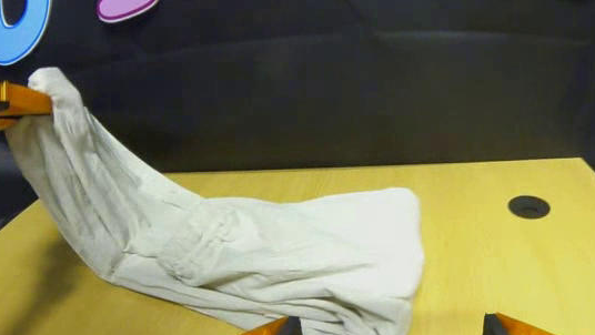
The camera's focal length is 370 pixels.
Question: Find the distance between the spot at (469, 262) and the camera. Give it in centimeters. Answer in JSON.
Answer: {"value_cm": 31.3}

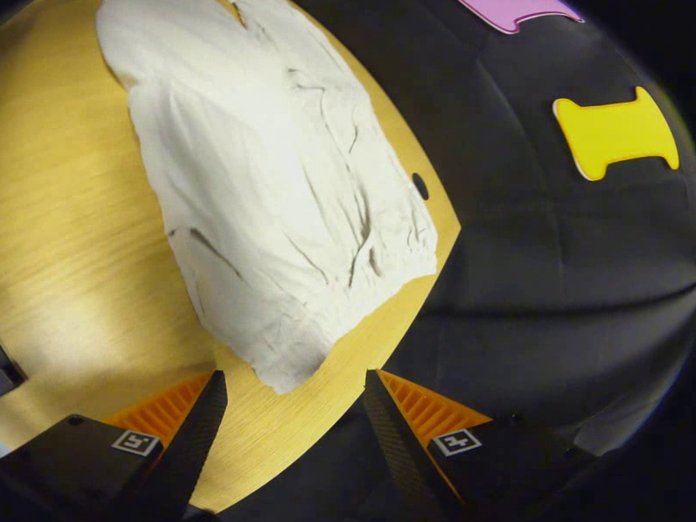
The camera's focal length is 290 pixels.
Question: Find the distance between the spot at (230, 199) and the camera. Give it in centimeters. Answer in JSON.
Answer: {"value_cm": 17.5}

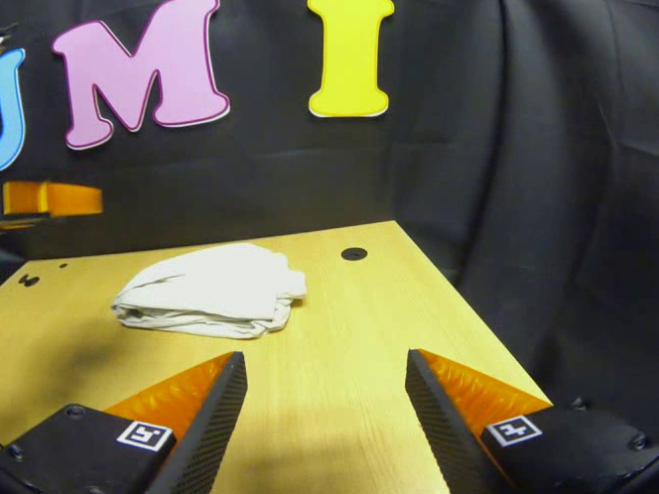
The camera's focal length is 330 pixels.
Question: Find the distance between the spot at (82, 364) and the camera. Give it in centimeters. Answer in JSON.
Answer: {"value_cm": 36.2}

